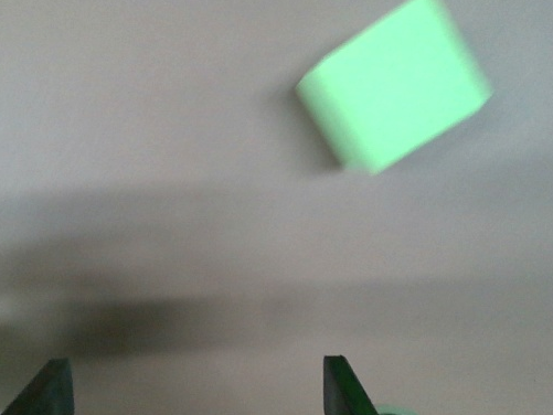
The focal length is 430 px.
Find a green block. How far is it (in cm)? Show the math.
Location: (405, 81)
Edges: (361, 33), (428, 140)
Span in pixels = sqrt((428 - 361)^2 + (140 - 33)^2) = 126 px
Physical span ≈ 6.1 cm
Depth = focal length * physical span / span in pixels = 430 * 6.1 / 126 = 20.8 cm
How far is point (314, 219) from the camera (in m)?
0.27
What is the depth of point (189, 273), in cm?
28.1
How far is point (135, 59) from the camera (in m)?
0.27
